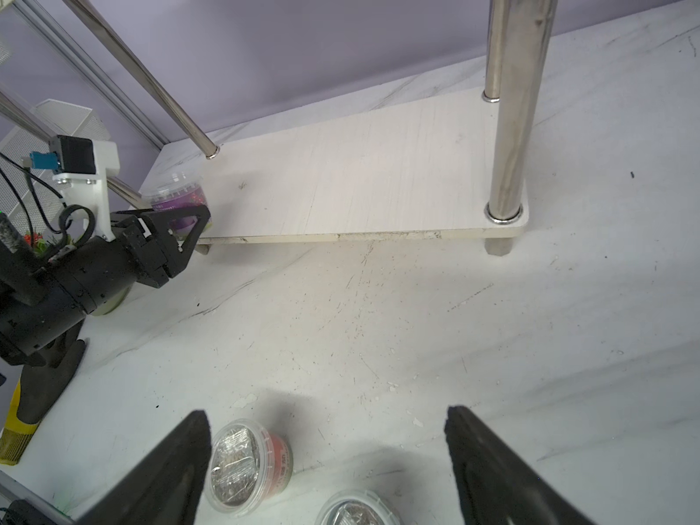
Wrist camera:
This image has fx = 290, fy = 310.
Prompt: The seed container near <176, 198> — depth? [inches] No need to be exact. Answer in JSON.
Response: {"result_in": 13}

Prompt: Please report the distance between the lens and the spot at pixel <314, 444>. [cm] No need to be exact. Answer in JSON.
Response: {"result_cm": 31}

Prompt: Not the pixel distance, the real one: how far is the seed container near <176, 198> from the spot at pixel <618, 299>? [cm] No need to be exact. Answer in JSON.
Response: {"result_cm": 45}

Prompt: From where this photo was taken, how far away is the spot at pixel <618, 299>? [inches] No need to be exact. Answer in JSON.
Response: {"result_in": 11}

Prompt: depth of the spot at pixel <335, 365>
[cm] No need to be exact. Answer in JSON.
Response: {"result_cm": 34}

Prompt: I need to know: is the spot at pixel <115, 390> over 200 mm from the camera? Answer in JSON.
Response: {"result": true}

